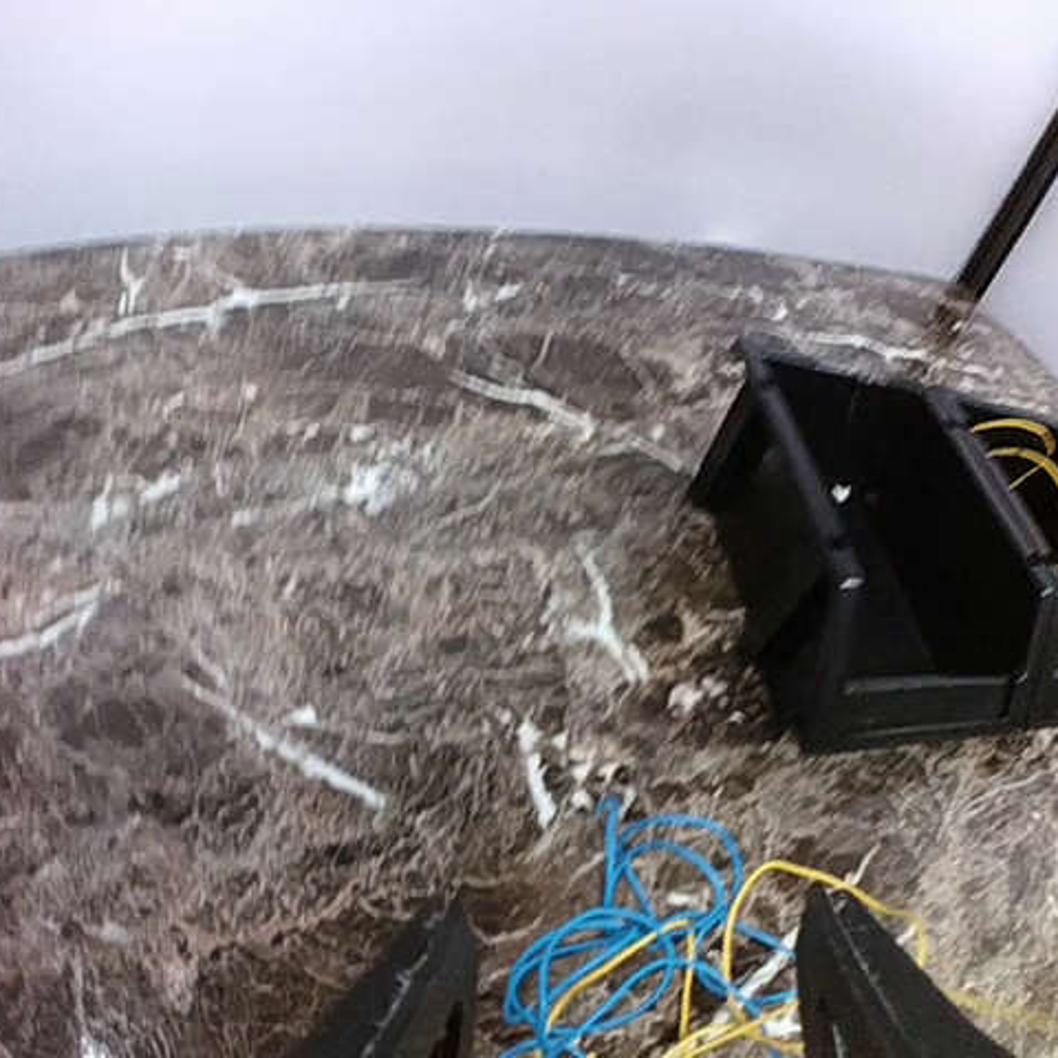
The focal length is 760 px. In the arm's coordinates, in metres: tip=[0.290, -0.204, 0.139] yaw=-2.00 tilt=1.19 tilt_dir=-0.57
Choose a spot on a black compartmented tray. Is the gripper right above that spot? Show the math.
Black compartmented tray: at (911, 605)
Spot straight below the gripper: (481, 1021)
Error right in the picture ≈ 0.196 m
Error up in the picture ≈ 0.197 m
Picture right, in the arm's axes = (cos(yaw), sin(yaw)) = (cos(-2.00), sin(-2.00)) = (-0.416, -0.909)
Picture up, in the arm's axes = (-sin(yaw), cos(yaw)) = (0.909, -0.416)
Move = error right × picture right + error up × picture up = 0.196 × (-0.416, -0.909) + 0.197 × (0.909, -0.416) = (0.098, -0.260) m
Target = tip + move = (0.290, -0.204) + (0.098, -0.260) = (0.388, -0.464) m
Distance to move = √(0.098² + (-0.260)²) = 0.278 m
Lined up (within 0.02 m)? 0.278 ≥ 0.02, so no
